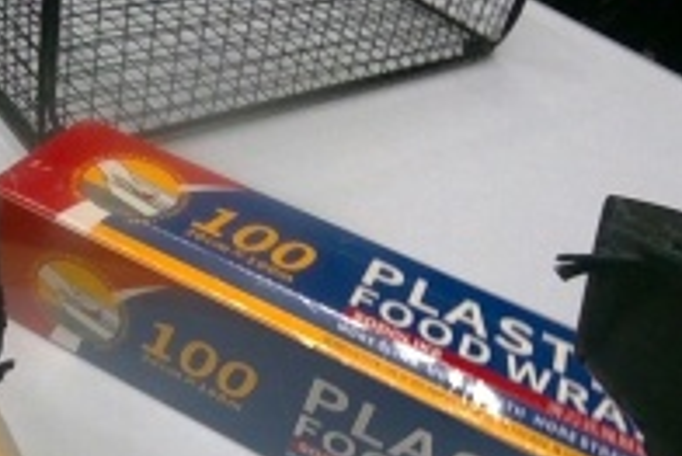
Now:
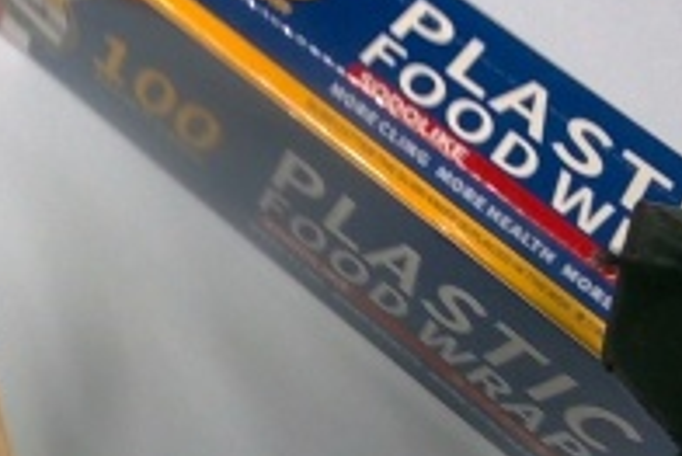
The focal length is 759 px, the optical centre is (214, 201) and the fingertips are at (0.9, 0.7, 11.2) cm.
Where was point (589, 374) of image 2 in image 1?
out of view
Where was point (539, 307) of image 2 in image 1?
[526, 450]
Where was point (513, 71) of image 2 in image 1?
[451, 295]
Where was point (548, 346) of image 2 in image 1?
out of view
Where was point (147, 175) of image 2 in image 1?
[192, 433]
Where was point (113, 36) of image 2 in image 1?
[160, 322]
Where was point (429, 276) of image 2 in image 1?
[442, 450]
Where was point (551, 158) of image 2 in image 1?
[497, 347]
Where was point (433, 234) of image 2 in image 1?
[436, 414]
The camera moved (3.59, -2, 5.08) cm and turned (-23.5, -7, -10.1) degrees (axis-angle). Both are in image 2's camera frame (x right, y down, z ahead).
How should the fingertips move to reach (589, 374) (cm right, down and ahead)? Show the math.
Same point in image 1: out of view, so can't triangulate
Depth by eye ≈ 13.6 cm
Right of the camera = (x - centre x) × depth / focal length = (589 - 214) × 13.6 / 759 = 6.7 cm
Down from the camera = (y - centre y) × depth / focal length = (374 - 201) × 13.6 / 759 = 3.1 cm
From the fingertips = (right, down, depth) - fingertips = (6.7, 3.1, 13.6) - (0.9, 0.7, 11.2) = (5.8, 2.4, 2.4) cm
Is that point where the fingertips would close? no
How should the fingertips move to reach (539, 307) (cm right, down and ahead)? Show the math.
Same point in image 1: (526, 450)
Lens distortion: small
With the camera's turn undone = (526, 450) rotated by (23.5, 7, 10.1) degrees = (596, 194)
Shift in y = 194 - 307 = -113 px
Pixels from centre = 194 - 201 = -7 px
Depth = (focal length × move down - pixels from centre × move ahead) / shift = (759 × (-2) - (-7) × 5.08) / (-113) = (-1518 - (-35.56)) / (-113) = -1482.44 / (-113) = 13.1 cm
Right of the camera = (x - centre x) × depth / focal length = (539 - 214) × 13.1 / 759 = 5.6 cm
Down from the camera = (y - centre y) × depth / focal length = (307 - 201) × 13.1 / 759 = 1.8 cm
From the fingertips = (right, down, depth) - fingertips = (5.6, 1.8, 13.1) - (0.9, 0.7, 11.2) = (4.7, 1.1, 1.9) cm
Is that point where the fingertips would close? maybe
